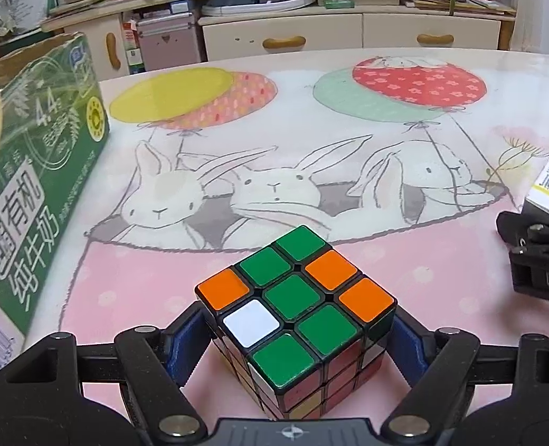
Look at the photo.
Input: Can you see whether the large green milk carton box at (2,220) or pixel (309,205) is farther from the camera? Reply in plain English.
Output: Of the pair the large green milk carton box at (2,220) and pixel (309,205), the one farther out is pixel (309,205).
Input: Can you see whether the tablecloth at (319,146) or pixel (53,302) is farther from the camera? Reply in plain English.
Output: Of the pair the tablecloth at (319,146) and pixel (53,302), the one farther out is the tablecloth at (319,146).
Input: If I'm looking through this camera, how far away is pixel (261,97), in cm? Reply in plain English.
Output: In this image, the depth of pixel (261,97) is roughly 33.6 cm.
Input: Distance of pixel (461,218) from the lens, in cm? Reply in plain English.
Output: Measured from the camera, pixel (461,218) is 20.2 cm away.
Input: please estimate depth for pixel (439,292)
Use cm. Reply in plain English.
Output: The camera is separated from pixel (439,292) by 17.1 cm.
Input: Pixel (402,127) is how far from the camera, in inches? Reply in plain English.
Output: Pixel (402,127) lies at roughly 10.9 in from the camera.
